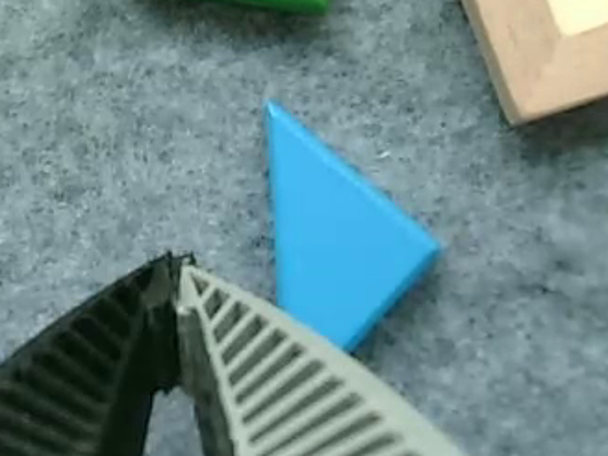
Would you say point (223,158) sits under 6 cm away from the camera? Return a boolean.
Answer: False
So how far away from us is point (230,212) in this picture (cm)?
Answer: The camera sees point (230,212) at a depth of 13.8 cm.
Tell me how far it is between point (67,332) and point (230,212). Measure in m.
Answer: In the real scene, point (67,332) and point (230,212) are separated by 0.042 m, point to point.
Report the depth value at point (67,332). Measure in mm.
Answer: The depth of point (67,332) is 103 mm.
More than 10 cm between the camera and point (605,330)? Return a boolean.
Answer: True
